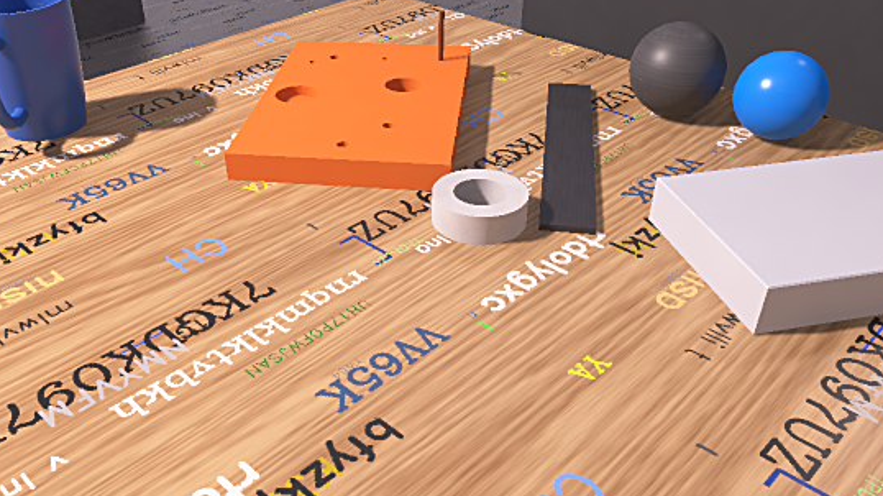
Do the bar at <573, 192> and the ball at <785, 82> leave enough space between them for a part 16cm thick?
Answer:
No
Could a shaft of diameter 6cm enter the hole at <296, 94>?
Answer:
No
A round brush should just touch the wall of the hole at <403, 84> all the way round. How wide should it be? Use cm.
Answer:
3
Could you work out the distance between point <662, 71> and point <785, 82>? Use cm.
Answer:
8
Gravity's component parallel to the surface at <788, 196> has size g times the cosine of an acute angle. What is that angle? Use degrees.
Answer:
90
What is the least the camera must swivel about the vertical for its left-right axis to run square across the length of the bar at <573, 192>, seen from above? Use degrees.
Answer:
7
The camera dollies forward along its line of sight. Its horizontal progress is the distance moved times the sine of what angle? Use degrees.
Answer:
57
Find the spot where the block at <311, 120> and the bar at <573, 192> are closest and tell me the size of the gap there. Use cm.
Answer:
6
